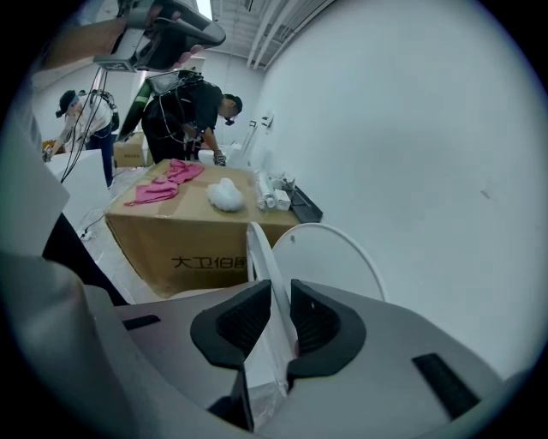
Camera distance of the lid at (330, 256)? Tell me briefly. Roughly 21.5 centimeters.
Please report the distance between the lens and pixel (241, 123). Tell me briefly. About 260.2 centimeters from the camera.
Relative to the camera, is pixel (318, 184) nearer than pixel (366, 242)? no
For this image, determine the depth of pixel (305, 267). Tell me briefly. Close to 24.9 centimeters.
